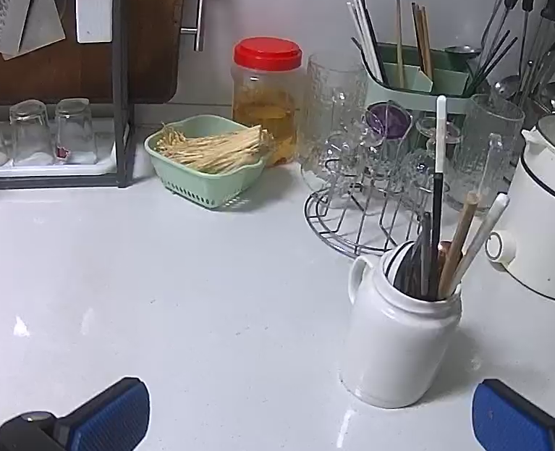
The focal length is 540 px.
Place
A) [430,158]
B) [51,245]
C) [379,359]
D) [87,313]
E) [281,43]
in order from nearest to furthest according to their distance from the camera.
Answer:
[379,359], [87,313], [51,245], [430,158], [281,43]

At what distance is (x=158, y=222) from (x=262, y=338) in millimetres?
208

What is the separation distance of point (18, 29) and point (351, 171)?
43.8 cm

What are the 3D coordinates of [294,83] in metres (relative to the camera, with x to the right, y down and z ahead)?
(0.021, -0.191, 0.718)

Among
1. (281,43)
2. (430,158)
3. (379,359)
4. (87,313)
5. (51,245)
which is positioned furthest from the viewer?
(281,43)

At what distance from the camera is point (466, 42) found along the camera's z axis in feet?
2.555

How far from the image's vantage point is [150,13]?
664 millimetres

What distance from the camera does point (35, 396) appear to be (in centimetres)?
41.8

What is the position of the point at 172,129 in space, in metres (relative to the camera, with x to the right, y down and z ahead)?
(-0.136, -0.125, 0.694)

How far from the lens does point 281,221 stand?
66.3 cm

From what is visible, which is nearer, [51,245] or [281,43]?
[51,245]

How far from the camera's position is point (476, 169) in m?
0.659

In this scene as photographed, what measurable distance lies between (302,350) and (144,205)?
28.2 cm

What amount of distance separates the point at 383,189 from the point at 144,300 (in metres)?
0.334

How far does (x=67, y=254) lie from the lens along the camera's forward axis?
1.873 feet

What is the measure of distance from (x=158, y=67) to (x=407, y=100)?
0.332 metres

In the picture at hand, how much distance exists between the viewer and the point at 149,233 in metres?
0.616

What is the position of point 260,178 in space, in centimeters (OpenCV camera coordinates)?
(-2.4, -6.4, 73.5)

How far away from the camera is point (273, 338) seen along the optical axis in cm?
50.8

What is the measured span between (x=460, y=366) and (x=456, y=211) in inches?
11.58

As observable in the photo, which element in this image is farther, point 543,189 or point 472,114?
point 472,114

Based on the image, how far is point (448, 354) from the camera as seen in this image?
1.678 ft

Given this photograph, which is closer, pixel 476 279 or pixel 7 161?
pixel 476 279
